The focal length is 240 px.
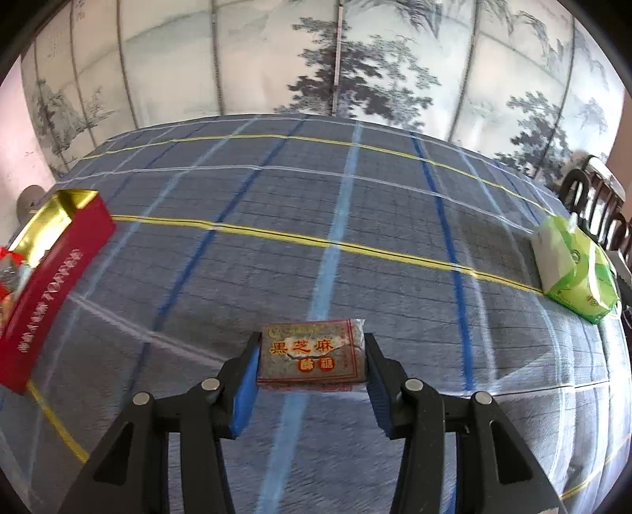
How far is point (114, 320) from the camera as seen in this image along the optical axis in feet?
0.451

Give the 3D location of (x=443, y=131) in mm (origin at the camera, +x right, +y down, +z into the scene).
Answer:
(540, -581, 756)

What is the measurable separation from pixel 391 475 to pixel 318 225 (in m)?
0.189

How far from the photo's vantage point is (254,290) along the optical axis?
0.162m

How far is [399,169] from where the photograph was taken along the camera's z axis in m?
0.280

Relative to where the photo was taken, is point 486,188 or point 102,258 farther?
point 486,188

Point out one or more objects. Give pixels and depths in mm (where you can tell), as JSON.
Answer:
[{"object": "black sesame bar", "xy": [311, 357], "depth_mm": 100}, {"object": "green tissue pack", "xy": [574, 273]}, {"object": "red tin", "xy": [43, 285]}]

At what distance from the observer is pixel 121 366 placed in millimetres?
117

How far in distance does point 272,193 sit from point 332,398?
0.632ft

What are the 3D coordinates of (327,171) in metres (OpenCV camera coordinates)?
(0.019, -0.119, 0.264)

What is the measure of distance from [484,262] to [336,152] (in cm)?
23.2

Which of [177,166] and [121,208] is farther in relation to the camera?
[177,166]

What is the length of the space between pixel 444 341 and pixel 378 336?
0.047m

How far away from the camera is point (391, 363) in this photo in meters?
0.089

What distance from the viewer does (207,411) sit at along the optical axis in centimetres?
6.3

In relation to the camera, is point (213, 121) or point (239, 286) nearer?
point (239, 286)

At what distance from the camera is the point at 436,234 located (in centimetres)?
20.4

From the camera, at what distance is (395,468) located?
0.304 ft
